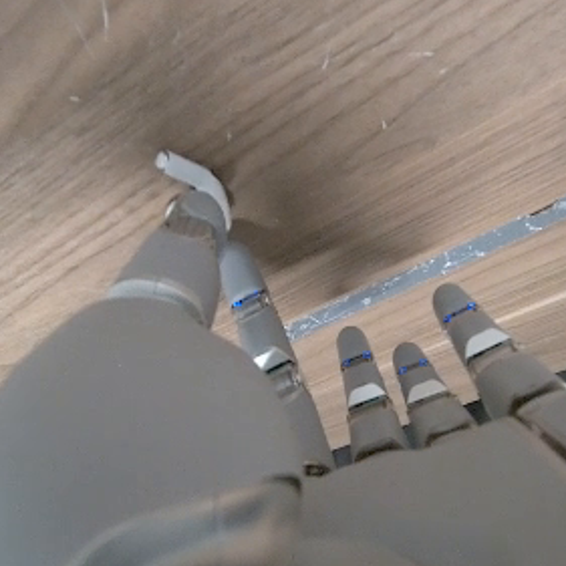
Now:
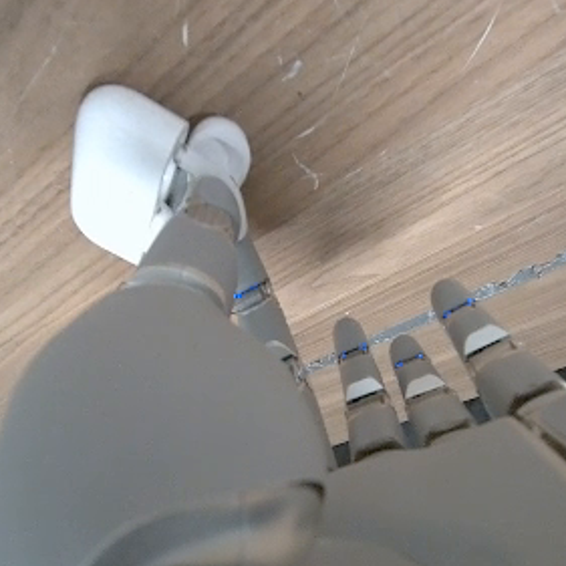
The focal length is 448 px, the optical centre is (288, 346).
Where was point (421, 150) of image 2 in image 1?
out of view
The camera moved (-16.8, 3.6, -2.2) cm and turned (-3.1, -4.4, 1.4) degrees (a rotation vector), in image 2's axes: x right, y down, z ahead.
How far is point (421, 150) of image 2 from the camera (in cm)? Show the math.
In image 1: out of view, so can't triangulate
Estimated depth: about 18.3 cm
